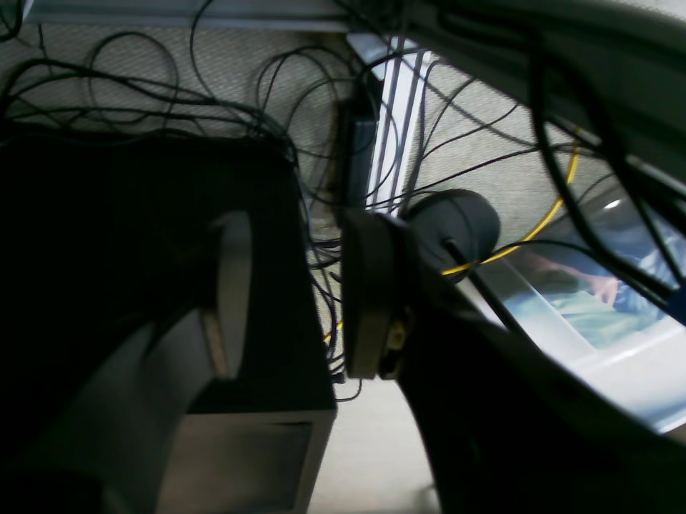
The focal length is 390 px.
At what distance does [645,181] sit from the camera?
21.4 centimetres

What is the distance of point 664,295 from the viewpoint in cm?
18.8

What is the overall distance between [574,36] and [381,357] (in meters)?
0.244

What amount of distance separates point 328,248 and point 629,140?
0.556m

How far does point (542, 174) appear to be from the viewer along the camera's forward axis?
80.7 cm

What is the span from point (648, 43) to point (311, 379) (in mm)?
267

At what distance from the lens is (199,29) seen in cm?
51.3

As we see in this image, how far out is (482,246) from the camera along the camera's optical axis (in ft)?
2.802

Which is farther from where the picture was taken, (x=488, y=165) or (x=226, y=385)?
(x=488, y=165)

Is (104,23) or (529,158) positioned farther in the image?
(529,158)

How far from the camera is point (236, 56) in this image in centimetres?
54.4

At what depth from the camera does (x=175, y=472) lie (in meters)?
0.285

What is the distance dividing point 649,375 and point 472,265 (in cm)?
34.9

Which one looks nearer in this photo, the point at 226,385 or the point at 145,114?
the point at 226,385

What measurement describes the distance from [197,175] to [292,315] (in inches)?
10.90

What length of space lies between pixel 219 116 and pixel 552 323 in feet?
2.323

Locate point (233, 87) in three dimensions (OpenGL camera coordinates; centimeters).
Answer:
(-16.5, 25.4, -56.9)

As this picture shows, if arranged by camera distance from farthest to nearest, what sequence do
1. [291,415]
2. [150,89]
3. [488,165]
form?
[488,165] > [150,89] > [291,415]

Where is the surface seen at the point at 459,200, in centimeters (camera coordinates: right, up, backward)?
(22.8, 11.1, -79.6)

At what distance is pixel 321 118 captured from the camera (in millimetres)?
625

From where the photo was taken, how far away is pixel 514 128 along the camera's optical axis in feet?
2.386

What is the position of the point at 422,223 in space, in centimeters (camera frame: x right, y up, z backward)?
(15.4, 6.5, -78.7)

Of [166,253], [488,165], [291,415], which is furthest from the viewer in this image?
[488,165]
